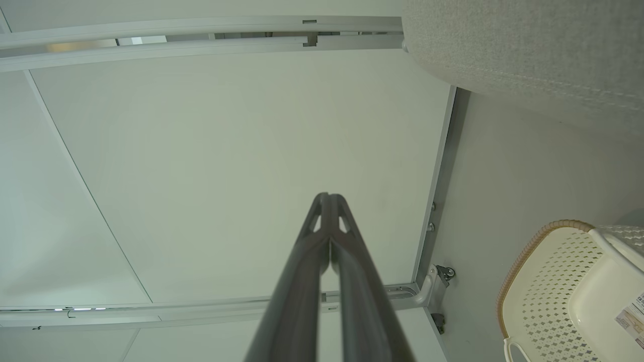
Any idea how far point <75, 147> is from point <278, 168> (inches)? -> 24.6
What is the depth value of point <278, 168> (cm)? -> 80.6
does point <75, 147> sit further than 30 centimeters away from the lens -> Yes
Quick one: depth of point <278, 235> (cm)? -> 93.3
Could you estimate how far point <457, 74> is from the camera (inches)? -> 11.7
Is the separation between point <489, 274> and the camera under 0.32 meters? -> No
